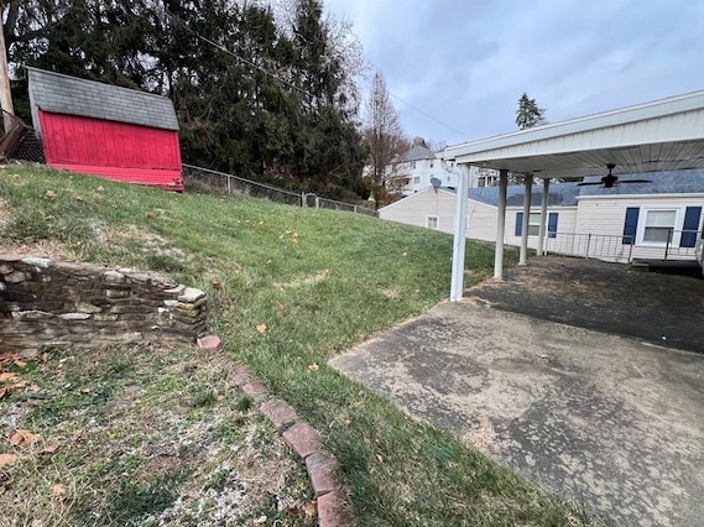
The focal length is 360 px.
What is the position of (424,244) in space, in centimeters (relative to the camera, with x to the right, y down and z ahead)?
(173, -45, 849)

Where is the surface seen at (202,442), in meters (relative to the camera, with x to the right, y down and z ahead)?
(-0.89, 1.06, 2.11)

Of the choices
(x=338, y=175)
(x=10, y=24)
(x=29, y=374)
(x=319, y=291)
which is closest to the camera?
(x=29, y=374)

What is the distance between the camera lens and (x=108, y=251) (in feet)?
12.2

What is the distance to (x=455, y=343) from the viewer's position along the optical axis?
3.78m

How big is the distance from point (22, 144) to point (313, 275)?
8.00 m

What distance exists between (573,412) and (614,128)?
2681 mm

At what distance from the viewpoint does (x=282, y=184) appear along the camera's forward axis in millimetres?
15864

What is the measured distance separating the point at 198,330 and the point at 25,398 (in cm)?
121

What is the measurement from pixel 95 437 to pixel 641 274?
9.18 meters

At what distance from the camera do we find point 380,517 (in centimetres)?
163

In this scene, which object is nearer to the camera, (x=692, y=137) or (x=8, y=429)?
(x=8, y=429)

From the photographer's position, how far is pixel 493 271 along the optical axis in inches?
282

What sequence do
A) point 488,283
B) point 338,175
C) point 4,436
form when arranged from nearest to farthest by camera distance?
point 4,436 < point 488,283 < point 338,175

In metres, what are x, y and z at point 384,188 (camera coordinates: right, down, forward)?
(2.38, -5.54, 26.51)

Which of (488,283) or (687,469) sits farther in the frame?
(488,283)

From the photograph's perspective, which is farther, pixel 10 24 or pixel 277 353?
pixel 10 24

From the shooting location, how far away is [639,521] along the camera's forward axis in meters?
1.72

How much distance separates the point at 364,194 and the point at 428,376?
19330 mm

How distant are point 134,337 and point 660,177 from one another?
1665 centimetres

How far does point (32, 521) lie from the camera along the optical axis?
1.54m

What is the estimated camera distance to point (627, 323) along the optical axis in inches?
176

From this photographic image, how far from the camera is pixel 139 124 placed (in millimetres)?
9279
